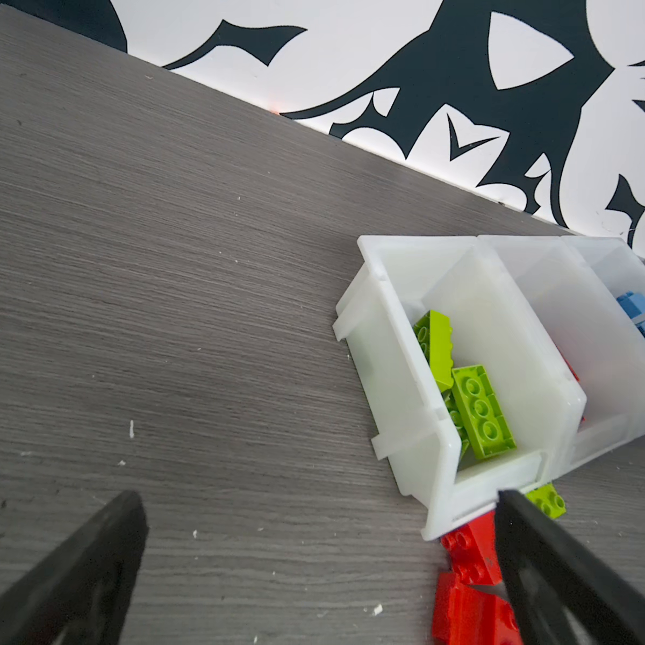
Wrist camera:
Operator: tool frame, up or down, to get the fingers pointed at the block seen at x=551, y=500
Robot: Down
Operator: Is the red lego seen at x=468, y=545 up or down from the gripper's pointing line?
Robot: Down
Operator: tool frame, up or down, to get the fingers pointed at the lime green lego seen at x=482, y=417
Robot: Down
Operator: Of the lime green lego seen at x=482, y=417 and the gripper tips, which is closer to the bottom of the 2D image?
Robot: The gripper tips
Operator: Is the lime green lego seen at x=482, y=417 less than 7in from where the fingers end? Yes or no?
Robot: No
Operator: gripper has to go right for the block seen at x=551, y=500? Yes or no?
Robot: Yes
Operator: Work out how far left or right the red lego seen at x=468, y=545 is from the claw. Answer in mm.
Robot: Right by 96mm
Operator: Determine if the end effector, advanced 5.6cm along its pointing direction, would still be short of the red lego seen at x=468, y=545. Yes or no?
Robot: Yes
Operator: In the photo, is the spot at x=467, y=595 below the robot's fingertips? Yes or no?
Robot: Yes
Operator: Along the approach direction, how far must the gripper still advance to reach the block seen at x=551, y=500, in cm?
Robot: 11.7cm
